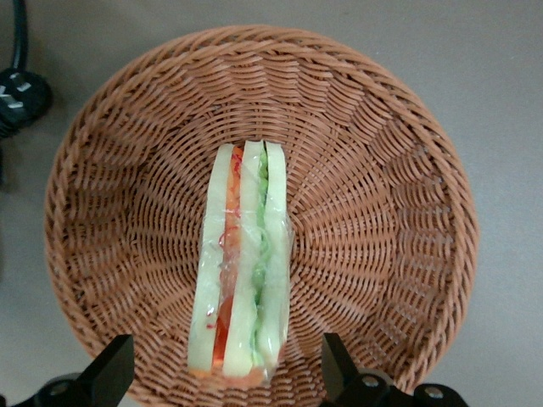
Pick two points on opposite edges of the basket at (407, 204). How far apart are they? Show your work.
Actual size ~ 28.5 cm
Edge pixels: (46, 216), (475, 216)
Size in pixels = 475 - 46 = 429 px
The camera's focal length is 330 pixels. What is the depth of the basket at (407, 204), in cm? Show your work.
Depth = focal length * actual size / size in pixels = 330 * 28.5 / 429 = 21.9 cm
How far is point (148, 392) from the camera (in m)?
0.249
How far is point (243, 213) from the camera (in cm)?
19.0
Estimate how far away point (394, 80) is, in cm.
19.6
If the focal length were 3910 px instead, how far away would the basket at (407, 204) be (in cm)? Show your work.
Depth = focal length * actual size / size in pixels = 3910 * 28.5 / 429 = 259.8 cm
